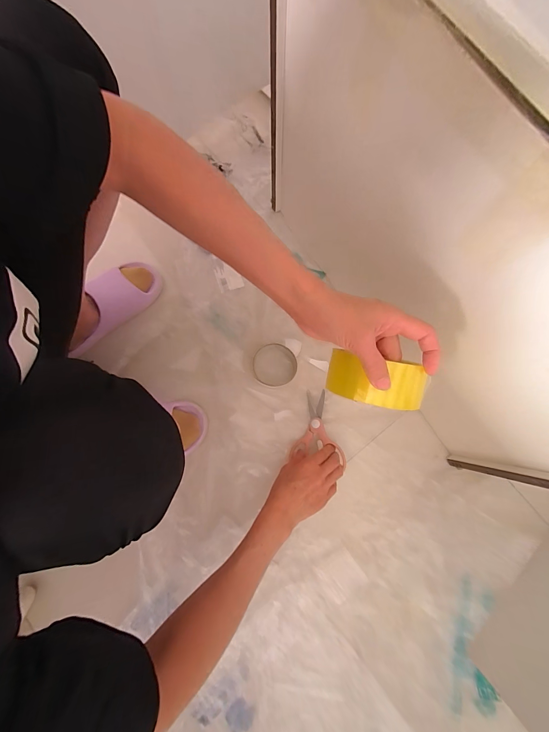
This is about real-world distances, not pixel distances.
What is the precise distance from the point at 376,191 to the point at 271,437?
40.3cm

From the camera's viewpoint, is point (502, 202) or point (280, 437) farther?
point (280, 437)

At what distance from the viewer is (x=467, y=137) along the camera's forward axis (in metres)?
0.21

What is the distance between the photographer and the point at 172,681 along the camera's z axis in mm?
269

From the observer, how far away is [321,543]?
478 mm

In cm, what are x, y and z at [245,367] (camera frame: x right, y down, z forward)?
(-5.3, 0.2, 53.1)

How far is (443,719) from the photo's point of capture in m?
0.41

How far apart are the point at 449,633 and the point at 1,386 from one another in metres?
0.64

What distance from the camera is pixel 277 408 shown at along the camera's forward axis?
512mm

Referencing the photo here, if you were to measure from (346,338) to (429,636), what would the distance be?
1.652 feet

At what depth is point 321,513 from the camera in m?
0.49

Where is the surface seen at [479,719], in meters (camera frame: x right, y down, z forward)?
(0.301, 0.518, 0.423)

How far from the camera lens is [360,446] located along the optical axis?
51.5 centimetres

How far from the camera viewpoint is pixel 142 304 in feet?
1.79

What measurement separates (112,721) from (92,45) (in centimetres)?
57.9

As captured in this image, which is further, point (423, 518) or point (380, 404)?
point (423, 518)

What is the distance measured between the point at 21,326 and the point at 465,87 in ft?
1.14

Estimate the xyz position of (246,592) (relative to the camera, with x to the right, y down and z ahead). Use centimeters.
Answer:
(-3.1, 25.0, 31.9)

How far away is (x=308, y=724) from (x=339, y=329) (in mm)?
575

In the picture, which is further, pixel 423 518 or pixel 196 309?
pixel 196 309

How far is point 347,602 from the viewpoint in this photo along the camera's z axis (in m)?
0.46
